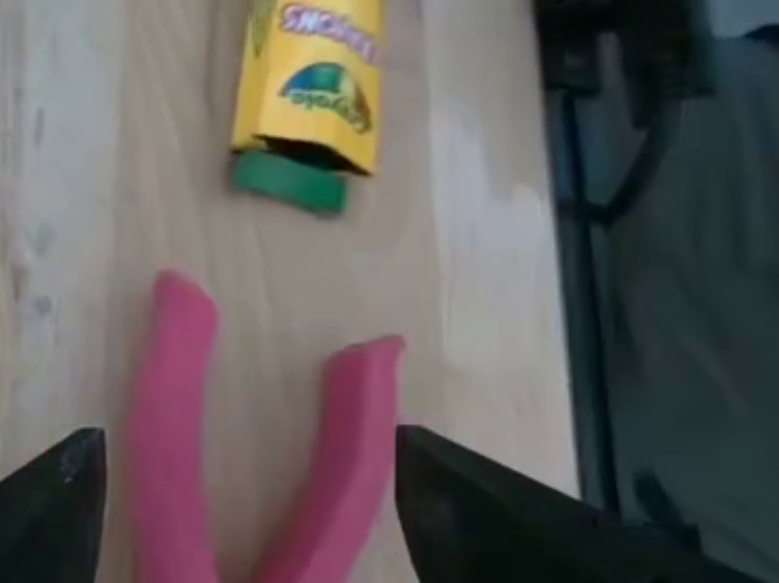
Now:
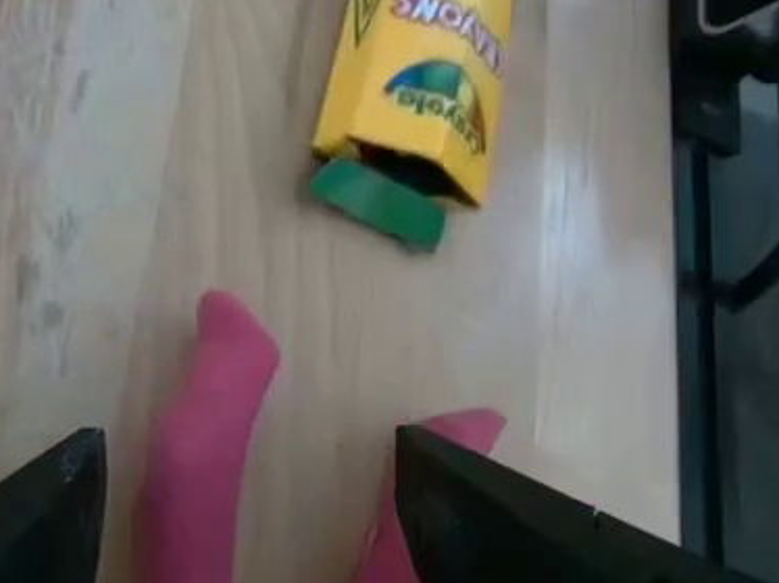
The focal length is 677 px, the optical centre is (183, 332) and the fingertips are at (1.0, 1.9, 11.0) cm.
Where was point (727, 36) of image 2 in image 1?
out of view
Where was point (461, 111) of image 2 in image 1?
[344, 101]
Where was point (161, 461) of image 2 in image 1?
[139, 409]
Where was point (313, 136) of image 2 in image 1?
[231, 135]
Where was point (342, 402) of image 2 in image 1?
[281, 335]
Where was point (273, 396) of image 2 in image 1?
[224, 340]
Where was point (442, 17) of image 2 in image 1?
[321, 27]
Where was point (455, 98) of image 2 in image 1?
[338, 92]
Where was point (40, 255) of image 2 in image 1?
[27, 260]
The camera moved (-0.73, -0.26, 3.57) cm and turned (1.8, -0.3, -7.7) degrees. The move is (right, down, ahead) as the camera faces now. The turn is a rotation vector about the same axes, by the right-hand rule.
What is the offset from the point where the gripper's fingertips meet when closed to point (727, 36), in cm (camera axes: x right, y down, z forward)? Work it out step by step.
In image 1: out of view, so can't triangulate
Depth ≈ 17.4 cm
Right of the camera ≈ 14.2 cm
Down from the camera ≈ -7.7 cm
From the fingertips = (right, down, depth) − fingertips = (14.2, -7.7, 17.4) − (1.0, 1.9, 11.0) = (13.2, -9.6, 6.4) cm
Between the fingers? no
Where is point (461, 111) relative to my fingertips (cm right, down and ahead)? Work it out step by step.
In image 1: (344, 101)
Lens distortion: small
With the camera's turn undone = (344, 101) rotated by (-1.8, 0.3, 7.7) degrees = (374, 148)
Parallax in x = 374 − 461 = -87 px
Pixels from centre = 374 − 183 = 191 px
Depth = (focal length × move right − pixels from centre × move ahead) / parallax = (677 × (-0.73) − 191 × 3.57) / (-87) = (-494.21 − 681.87) / (-87) = -1176.08 / (-87) = 13.5 cm
Right of the camera = (x − centre x) × depth / focal length = (461 − 183) × 13.5 / 677 = 5.5 cm
Down from the camera = (y − centre y) × depth / focal length = (111 − 332) × 13.5 / 677 = -4.4 cm
From the fingertips = (right, down, depth) − fingertips = (5.5, -4.4, 13.5) − (1.0, 1.9, 11.0) = (4.5, -6.3, 2.5) cm
Between the fingers? no
